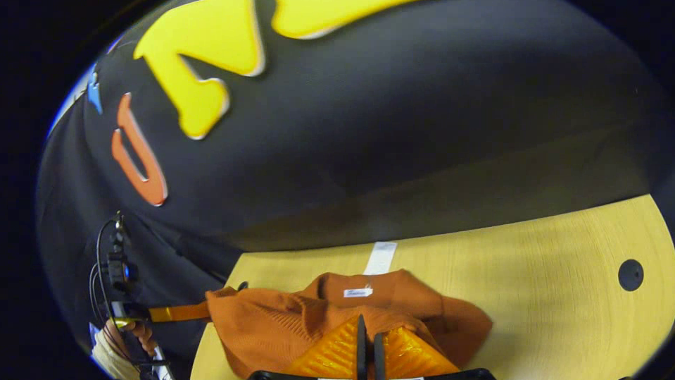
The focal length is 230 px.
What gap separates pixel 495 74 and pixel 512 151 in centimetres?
9.3

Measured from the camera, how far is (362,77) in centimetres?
15.1

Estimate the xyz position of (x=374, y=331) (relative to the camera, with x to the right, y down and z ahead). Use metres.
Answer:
(0.018, 0.087, 0.101)

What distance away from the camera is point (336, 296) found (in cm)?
36.1

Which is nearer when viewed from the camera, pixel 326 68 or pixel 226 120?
pixel 326 68

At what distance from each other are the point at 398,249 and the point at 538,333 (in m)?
0.292

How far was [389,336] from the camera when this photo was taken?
9.3 centimetres

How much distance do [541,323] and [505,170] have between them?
0.225m

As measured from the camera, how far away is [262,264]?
62.4 centimetres

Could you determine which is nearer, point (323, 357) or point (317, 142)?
point (323, 357)

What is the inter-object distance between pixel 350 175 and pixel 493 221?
0.226 meters

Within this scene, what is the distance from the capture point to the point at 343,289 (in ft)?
1.203

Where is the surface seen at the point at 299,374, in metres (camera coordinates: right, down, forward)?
(-0.020, 0.082, 0.062)

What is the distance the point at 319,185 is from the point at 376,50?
0.621 ft

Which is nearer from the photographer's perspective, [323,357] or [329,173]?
[323,357]

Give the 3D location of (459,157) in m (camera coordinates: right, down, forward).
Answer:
(0.116, -0.039, 0.194)

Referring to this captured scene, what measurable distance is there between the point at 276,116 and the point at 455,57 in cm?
16.0

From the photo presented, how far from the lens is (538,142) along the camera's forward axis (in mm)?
147

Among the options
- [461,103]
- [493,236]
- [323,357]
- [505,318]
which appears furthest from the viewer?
[493,236]

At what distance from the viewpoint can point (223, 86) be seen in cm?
17.2

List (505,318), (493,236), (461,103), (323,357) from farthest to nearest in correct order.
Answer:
(493,236)
(505,318)
(461,103)
(323,357)

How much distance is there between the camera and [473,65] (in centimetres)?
11.6

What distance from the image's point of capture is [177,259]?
73.0cm
